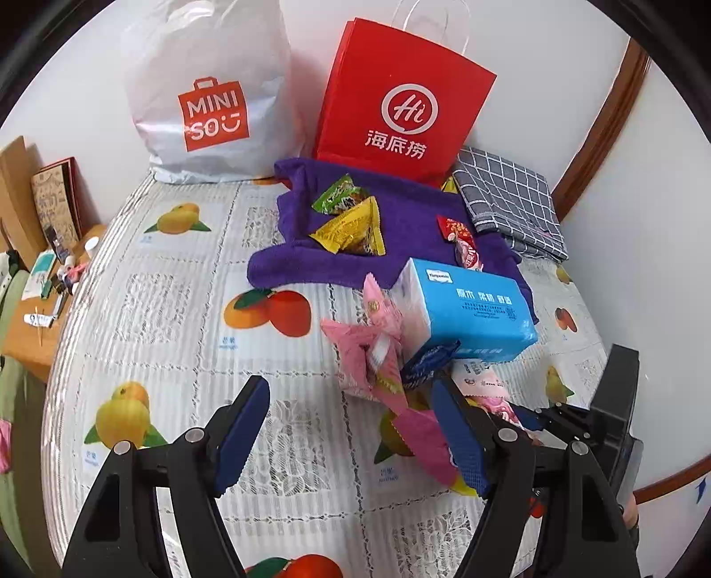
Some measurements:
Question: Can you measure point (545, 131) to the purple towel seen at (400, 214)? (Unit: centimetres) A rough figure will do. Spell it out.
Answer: fifty centimetres

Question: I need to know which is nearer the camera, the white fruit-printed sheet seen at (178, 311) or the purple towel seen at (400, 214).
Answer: the white fruit-printed sheet

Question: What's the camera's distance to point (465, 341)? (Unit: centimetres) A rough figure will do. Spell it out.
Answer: twenty-three centimetres

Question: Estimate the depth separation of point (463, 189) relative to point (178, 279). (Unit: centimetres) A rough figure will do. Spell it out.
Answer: eighteen centimetres

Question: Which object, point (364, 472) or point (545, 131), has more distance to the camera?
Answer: point (545, 131)

